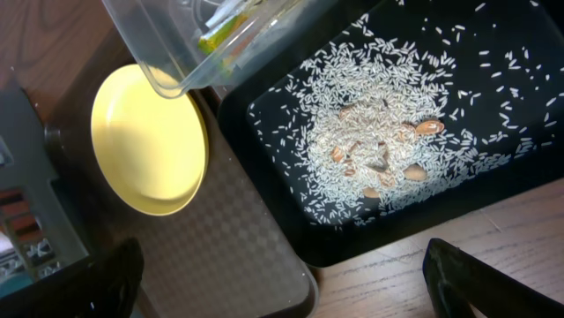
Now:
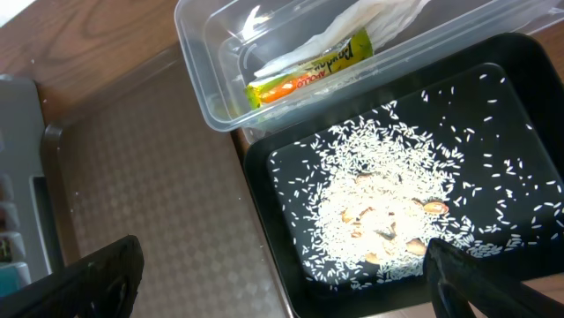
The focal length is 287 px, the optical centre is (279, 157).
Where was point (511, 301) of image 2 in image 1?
on the gripper
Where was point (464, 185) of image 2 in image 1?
[460, 94]
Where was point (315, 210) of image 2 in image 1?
[305, 155]
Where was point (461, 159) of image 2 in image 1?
[452, 65]
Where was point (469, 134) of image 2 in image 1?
[458, 32]
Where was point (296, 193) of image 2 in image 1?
[282, 141]
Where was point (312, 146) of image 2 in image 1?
[287, 88]
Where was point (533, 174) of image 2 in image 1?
[543, 63]
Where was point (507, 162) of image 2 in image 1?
[508, 55]
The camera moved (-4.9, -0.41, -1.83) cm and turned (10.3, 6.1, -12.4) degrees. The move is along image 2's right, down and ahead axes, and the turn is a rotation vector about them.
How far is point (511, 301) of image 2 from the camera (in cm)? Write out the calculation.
In image 1: it moves with the camera, so can't triangulate
Depth ≈ 6.0 cm
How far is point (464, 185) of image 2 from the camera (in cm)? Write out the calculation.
In image 1: (460, 94)
Lens distortion: small
Corrected for the turn = (460, 94) rotated by (-10.3, -6.1, 12.4) degrees = (421, 182)
Disparity in x = 421 − 464 = -43 px
Pixels from centre = 421 − 279 = 142 px
Depth = (focal length × move right − pixels from centre × move ahead) ÷ disparity = (287 × (-4.9) − 142 × (-1.83)) ÷ (-43) = (-1406.3 − (-259.86)) ÷ (-43) = -1146.44 ÷ (-43) = 26.7 cm
